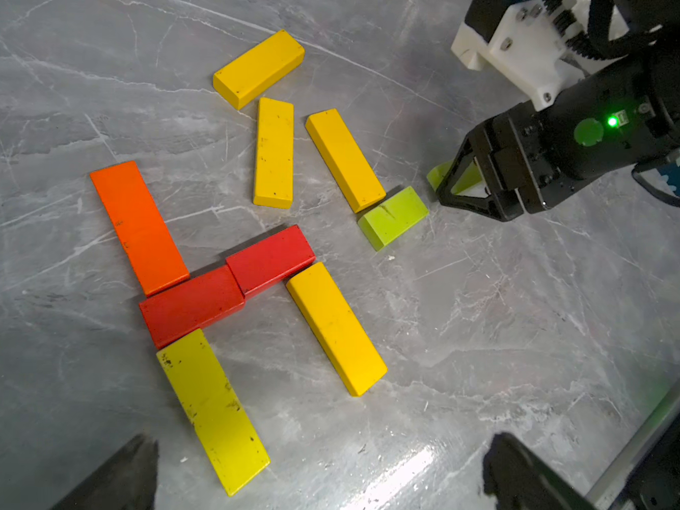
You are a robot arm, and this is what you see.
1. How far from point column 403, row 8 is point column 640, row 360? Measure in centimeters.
About 45.2 centimeters.
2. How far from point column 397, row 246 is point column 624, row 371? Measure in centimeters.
About 26.1 centimeters.
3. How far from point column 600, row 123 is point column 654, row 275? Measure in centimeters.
About 30.6 centimeters.
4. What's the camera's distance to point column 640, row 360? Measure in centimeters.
Estimated at 35.8 centimeters.
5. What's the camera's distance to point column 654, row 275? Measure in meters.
Maybe 0.411 meters.
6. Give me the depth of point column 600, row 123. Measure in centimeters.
Somewhere near 21.1 centimeters.
